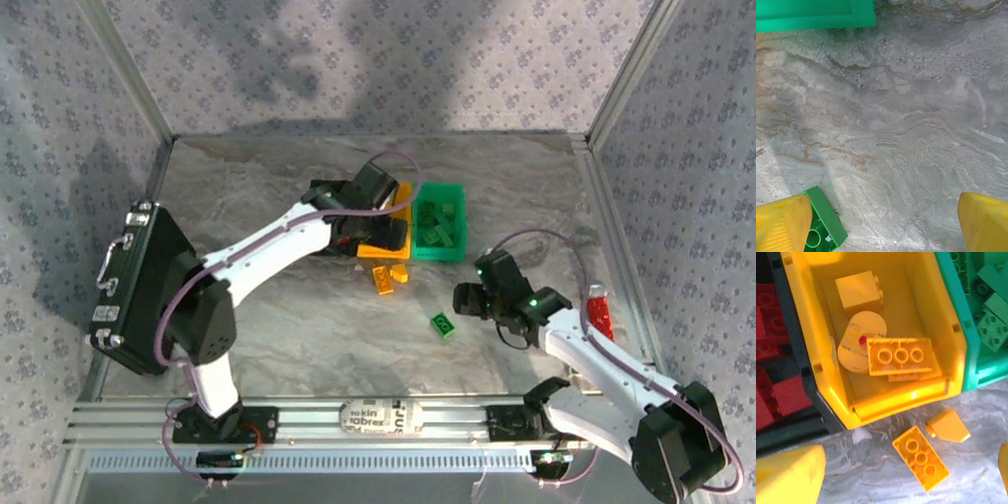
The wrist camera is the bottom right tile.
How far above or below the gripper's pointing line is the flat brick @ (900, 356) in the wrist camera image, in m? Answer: Up by 0.006 m
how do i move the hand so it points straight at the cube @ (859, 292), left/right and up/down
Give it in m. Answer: Left by 0.052 m, up by 0.060 m
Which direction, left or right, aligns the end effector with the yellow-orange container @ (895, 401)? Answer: Left
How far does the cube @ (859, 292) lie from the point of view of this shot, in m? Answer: ~0.208 m
